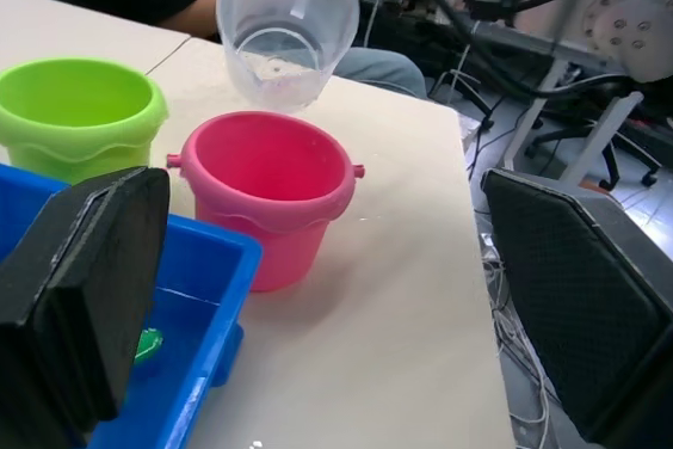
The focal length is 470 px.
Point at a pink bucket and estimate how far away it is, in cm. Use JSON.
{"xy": [270, 178], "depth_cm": 35.5}
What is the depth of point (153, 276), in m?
0.088
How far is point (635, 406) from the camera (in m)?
0.062
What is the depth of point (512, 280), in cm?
8.9
